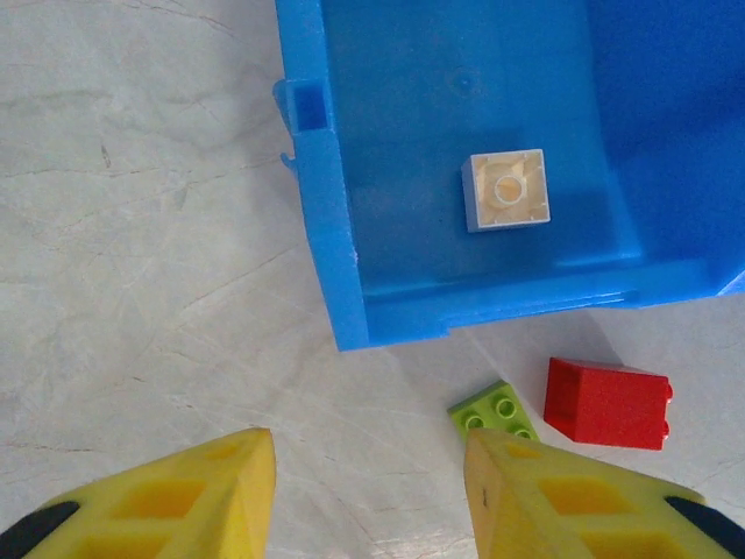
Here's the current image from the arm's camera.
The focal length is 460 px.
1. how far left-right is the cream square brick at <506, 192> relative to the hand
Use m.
Right: 0.060 metres
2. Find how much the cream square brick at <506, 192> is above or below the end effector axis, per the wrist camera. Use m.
Up: 0.020 metres
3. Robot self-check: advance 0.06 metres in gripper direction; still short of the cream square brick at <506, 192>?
Yes
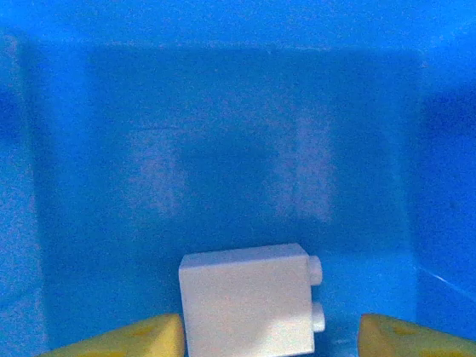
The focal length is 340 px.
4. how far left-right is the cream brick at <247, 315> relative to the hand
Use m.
Left: 0.007 metres
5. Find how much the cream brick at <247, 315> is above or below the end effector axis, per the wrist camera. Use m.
Up: 0.001 metres
